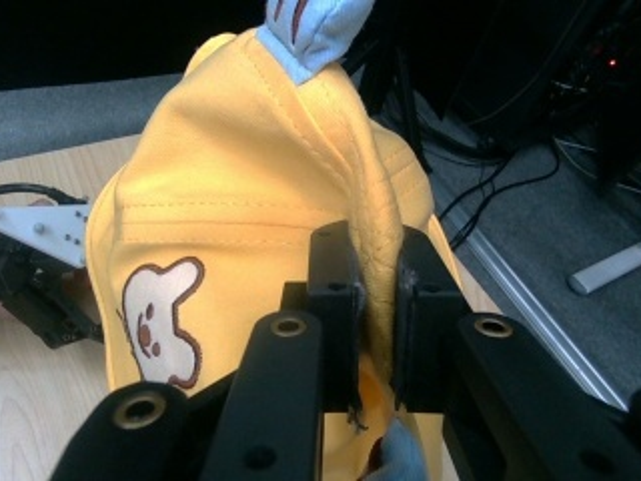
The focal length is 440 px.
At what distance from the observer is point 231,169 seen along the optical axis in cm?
12.1

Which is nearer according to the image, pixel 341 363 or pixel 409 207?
pixel 341 363

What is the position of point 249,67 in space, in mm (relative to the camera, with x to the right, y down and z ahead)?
(-17, -41, 103)

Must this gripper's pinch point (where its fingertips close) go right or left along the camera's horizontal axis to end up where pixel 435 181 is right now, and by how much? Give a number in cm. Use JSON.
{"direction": "right", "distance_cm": 40.2}

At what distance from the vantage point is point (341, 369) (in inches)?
3.17

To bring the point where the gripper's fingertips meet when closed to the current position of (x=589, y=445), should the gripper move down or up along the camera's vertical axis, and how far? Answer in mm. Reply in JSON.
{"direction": "down", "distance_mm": 16}

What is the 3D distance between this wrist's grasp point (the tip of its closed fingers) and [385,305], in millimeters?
22

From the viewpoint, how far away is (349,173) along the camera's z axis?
99 millimetres

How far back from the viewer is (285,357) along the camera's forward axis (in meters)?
0.063

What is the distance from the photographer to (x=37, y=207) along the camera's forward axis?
0.297 meters

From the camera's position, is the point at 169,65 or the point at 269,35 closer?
the point at 269,35

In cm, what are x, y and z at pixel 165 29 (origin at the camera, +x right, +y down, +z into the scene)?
(-47.8, -65.1, 133.5)

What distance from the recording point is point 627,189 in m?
1.688

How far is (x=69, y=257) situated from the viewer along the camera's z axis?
30.8 centimetres

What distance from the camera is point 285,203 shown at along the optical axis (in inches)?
4.63

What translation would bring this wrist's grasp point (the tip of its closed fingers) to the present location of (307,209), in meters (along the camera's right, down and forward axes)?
(-0.013, -0.015, 0.005)

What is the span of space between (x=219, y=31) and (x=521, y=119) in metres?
1.041

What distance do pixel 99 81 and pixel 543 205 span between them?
157.7cm

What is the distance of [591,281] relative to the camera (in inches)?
53.36

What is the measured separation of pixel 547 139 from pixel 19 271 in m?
1.965

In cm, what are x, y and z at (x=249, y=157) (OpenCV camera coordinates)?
(-1.9, -2.2, 11.7)

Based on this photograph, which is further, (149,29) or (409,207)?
(149,29)

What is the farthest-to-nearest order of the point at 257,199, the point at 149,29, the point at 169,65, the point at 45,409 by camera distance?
1. the point at 169,65
2. the point at 149,29
3. the point at 45,409
4. the point at 257,199

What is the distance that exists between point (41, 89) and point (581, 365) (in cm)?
178.2

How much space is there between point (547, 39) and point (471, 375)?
1.384m

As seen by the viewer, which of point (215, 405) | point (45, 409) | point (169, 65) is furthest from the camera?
point (169, 65)

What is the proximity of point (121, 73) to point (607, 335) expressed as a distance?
1698mm
